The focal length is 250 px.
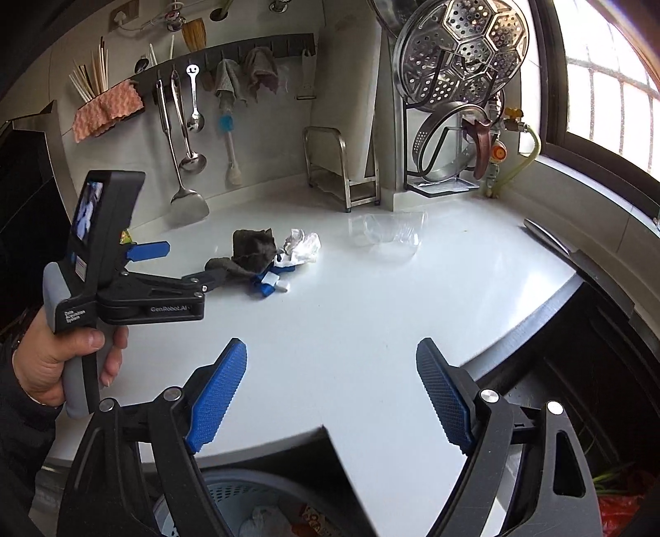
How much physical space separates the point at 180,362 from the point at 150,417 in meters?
0.23

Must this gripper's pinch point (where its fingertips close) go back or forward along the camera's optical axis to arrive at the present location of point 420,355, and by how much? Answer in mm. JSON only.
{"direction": "back", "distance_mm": 20}

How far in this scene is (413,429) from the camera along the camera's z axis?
17.6 cm

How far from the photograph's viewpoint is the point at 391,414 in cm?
19.0

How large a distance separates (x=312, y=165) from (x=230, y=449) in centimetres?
63.0

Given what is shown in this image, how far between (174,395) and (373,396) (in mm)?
176

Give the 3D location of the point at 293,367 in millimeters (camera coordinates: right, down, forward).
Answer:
(-37, 84, 236)

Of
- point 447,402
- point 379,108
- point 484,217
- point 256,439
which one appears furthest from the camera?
point 484,217

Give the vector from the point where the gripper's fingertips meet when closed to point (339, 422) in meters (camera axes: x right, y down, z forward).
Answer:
(0.005, 0.081, 0.060)

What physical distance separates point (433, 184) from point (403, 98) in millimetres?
185

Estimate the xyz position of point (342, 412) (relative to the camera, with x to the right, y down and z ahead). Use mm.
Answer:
(9, 111, 197)

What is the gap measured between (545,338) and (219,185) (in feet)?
2.47

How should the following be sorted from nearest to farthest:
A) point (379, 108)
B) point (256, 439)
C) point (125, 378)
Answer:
point (256, 439)
point (125, 378)
point (379, 108)

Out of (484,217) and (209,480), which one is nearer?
(209,480)

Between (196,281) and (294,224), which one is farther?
(294,224)

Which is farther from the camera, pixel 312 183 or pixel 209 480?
pixel 312 183

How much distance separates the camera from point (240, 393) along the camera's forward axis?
21.5cm

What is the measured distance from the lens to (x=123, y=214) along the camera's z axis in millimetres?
119

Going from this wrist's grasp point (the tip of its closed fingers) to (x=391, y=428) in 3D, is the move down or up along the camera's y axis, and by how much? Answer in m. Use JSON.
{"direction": "down", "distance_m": 0.084}

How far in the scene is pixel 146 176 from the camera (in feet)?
1.56

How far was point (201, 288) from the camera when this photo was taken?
0.599 ft

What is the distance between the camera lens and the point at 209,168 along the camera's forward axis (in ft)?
1.76

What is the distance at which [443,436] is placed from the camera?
0.543 ft

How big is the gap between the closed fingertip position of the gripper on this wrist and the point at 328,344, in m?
0.13

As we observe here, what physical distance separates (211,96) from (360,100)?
0.35 metres

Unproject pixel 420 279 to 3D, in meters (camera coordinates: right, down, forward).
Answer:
(0.118, -0.003, 0.321)

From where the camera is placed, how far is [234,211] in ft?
1.90
